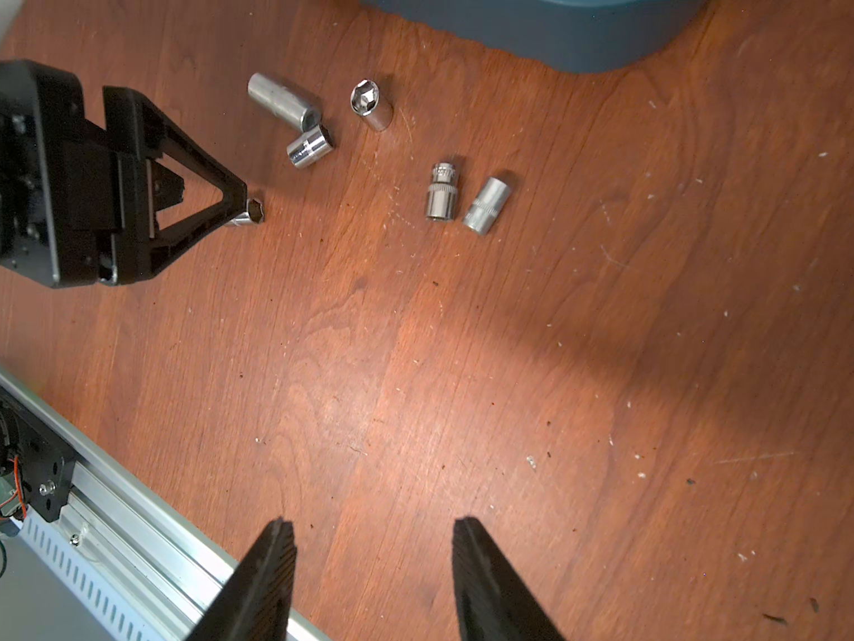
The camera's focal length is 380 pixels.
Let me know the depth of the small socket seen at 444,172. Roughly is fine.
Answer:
roughly 19 centimeters
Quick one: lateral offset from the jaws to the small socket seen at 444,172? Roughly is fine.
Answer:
right by 3 centimeters
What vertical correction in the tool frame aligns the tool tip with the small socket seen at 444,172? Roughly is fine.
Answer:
up by 7 centimeters
